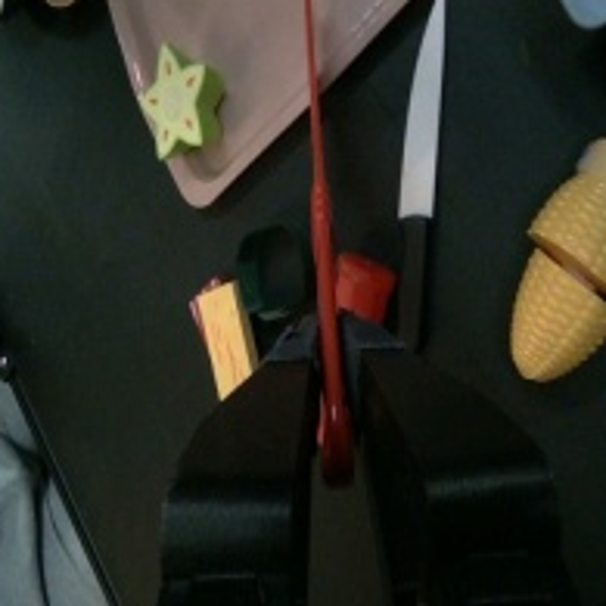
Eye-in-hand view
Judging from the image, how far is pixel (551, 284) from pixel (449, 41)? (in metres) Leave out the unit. 0.107
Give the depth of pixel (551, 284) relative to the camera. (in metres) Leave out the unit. 0.199
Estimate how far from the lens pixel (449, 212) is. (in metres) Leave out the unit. 0.249
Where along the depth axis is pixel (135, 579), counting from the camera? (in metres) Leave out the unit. 0.374
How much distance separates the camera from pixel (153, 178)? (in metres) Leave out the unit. 0.342
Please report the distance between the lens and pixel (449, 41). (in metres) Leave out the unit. 0.244
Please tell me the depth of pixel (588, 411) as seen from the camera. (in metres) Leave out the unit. 0.224
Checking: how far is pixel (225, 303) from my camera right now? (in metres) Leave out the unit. 0.290
